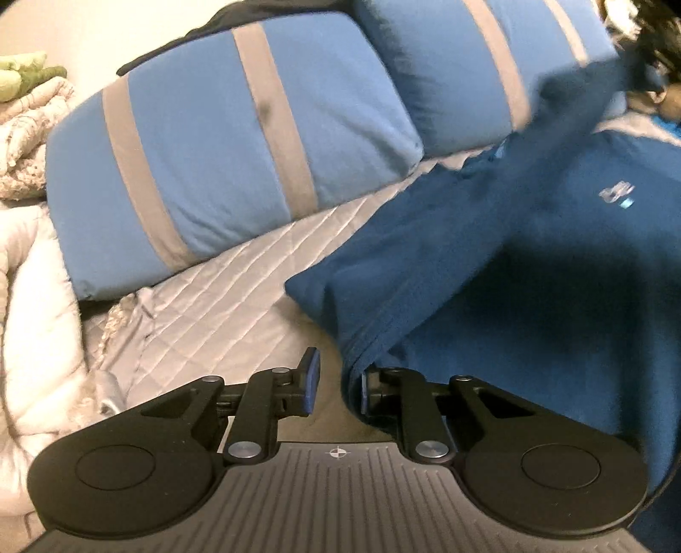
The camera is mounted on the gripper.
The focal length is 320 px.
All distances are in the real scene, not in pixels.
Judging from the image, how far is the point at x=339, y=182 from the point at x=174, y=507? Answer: Somewhere around 40.8 cm.
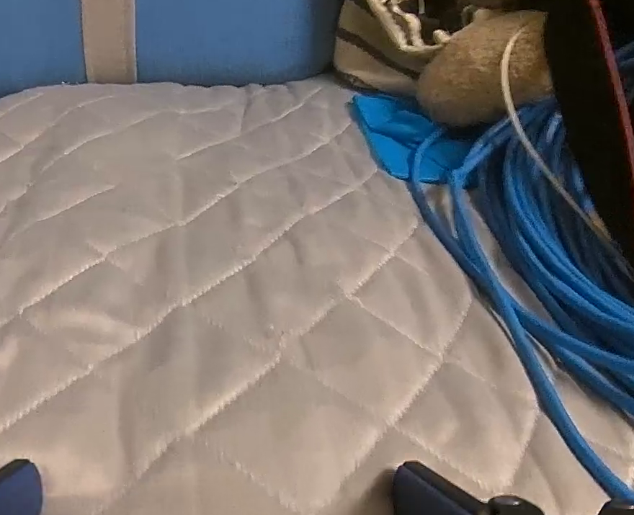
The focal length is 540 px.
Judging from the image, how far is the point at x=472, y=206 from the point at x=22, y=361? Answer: Somewhere around 23.6 cm.
